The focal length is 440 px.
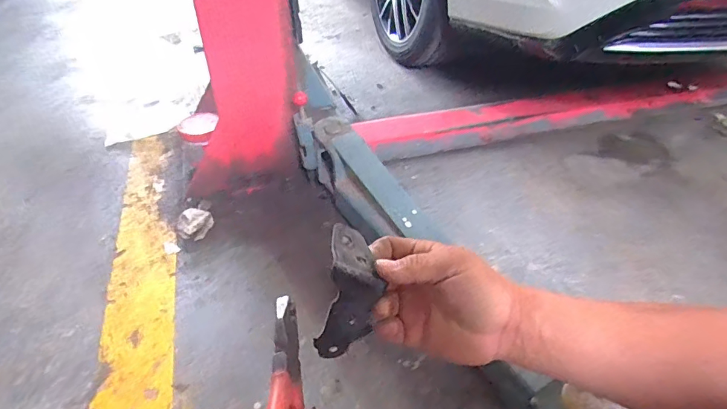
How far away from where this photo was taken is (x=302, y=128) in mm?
1010

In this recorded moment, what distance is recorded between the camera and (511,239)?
101.9 centimetres

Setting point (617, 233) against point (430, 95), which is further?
point (430, 95)

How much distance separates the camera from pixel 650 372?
293 mm

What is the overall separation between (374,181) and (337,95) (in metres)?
0.60

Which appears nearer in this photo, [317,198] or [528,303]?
[528,303]

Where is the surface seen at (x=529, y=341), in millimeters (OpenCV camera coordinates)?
(122, 101, 324)

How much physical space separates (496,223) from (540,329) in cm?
74.3

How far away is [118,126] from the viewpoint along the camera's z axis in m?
1.37

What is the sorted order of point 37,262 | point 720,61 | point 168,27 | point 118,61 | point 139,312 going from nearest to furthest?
point 139,312 → point 37,262 → point 720,61 → point 118,61 → point 168,27

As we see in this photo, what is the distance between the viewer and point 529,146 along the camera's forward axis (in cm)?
131.2

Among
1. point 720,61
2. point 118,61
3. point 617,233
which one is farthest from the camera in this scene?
point 118,61

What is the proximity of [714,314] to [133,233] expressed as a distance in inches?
42.36

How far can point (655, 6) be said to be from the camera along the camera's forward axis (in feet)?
3.39

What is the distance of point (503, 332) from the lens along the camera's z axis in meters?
0.33

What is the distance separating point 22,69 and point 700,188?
2365mm

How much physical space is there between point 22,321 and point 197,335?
0.36m

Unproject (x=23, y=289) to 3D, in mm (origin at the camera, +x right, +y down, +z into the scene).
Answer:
(-709, 178, 916)

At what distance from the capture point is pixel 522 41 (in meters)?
1.19

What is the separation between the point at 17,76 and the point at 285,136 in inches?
51.43

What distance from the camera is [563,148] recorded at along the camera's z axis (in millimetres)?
1367

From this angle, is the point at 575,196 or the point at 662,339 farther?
the point at 575,196

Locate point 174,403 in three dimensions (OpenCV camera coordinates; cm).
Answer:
(-31.3, 33.0, 73.0)
